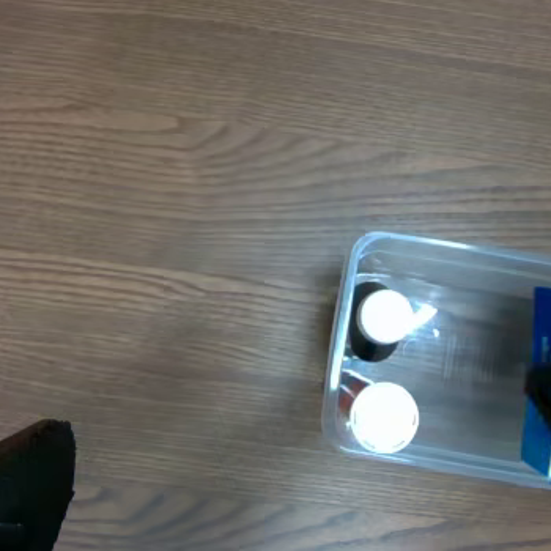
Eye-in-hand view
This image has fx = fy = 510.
I need to move sideways to line up with the container near (457, 362), and the move is 111 mm to the right.
To be level with the container near (457, 362), the gripper must still advance 256 mm.
